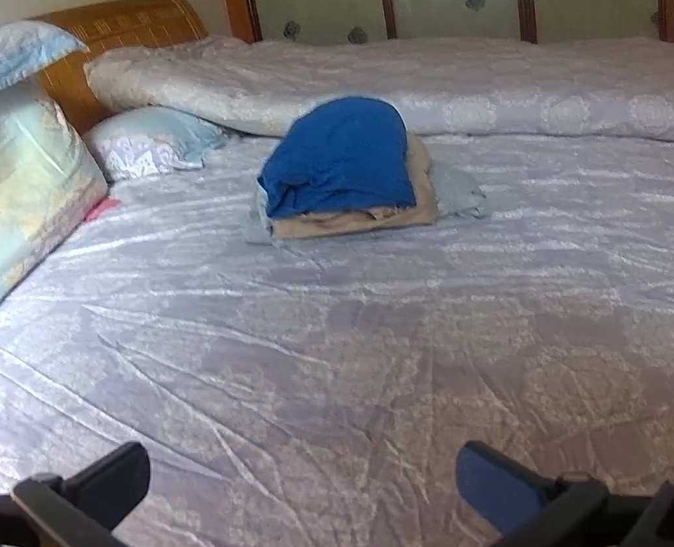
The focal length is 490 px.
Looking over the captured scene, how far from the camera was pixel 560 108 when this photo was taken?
0.837 metres

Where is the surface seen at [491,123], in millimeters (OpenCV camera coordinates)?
(297, -293, 880)

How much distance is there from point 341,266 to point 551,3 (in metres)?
1.995

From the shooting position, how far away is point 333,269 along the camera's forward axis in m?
0.536

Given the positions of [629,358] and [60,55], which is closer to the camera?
[629,358]

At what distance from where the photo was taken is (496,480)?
0.110 metres

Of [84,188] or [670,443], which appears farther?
[84,188]

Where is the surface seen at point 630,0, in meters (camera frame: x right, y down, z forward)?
(1.312, -1.268, 1.641)

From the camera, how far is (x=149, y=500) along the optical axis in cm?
29.5

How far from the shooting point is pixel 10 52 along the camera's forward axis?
1.992 feet

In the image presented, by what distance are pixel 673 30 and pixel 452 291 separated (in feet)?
7.088

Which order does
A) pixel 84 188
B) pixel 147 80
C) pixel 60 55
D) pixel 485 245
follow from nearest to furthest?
pixel 485 245, pixel 60 55, pixel 84 188, pixel 147 80

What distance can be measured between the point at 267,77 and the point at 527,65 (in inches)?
25.78

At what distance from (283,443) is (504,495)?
0.252 metres

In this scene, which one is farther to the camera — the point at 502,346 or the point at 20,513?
the point at 502,346

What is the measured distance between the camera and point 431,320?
441 mm

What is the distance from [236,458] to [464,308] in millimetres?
248

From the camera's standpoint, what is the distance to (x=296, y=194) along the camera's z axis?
55.2 cm

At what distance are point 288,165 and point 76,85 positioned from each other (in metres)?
0.939

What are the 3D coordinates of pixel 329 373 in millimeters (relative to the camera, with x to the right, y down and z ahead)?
(-6, 82, 397)

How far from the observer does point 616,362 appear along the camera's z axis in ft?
1.169

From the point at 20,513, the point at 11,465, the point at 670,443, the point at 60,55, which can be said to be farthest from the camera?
the point at 60,55

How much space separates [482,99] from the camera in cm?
88.1
